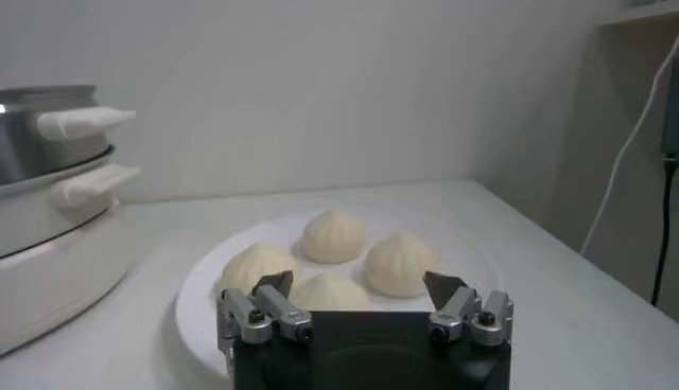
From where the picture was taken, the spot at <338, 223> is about 410 mm away.
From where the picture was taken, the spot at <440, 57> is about 624 mm away.
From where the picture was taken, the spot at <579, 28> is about 626 mm away.
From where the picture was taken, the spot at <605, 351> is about 295 mm away.
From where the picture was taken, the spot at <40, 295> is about 318 mm away.
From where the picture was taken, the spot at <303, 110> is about 639 mm away.
